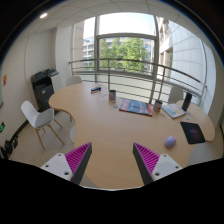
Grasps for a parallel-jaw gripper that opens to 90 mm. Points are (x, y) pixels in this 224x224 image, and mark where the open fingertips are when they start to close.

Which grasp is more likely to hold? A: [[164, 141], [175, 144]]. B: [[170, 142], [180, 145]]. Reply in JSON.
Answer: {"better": "A", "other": "finger_hits_object"}

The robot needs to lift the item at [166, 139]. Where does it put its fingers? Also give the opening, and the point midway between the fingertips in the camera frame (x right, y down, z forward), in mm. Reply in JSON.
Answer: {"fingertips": [[164, 138], [174, 146]], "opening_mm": 90, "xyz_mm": [346, 186, 414]}

